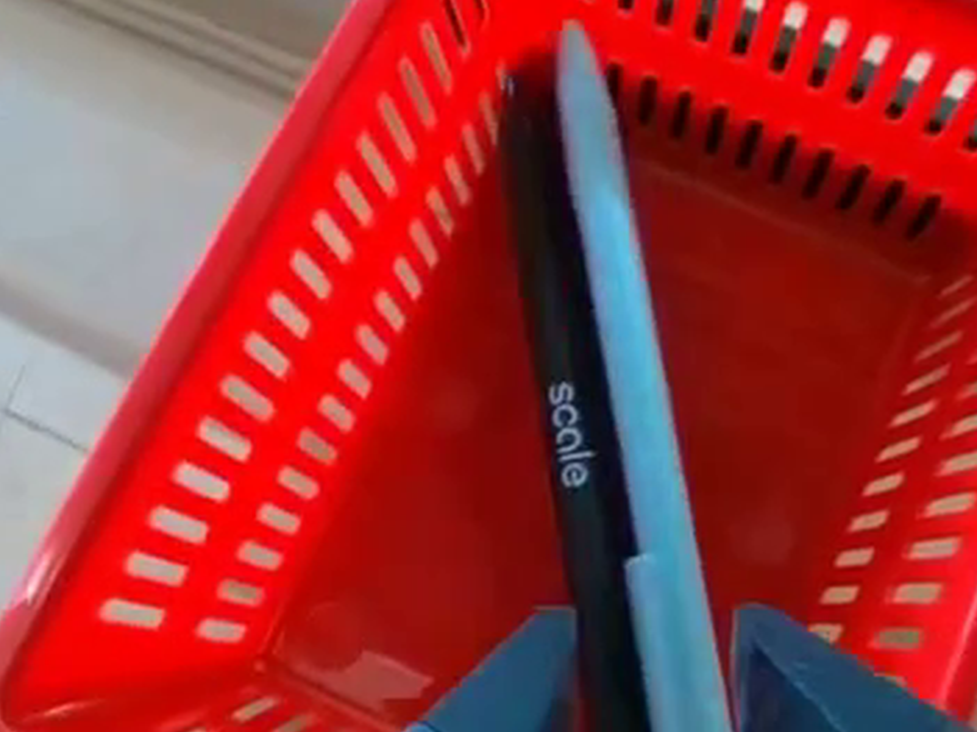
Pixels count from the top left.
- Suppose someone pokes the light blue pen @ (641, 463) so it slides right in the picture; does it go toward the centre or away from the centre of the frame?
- away from the centre
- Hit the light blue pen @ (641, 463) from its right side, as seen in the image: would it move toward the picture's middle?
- yes
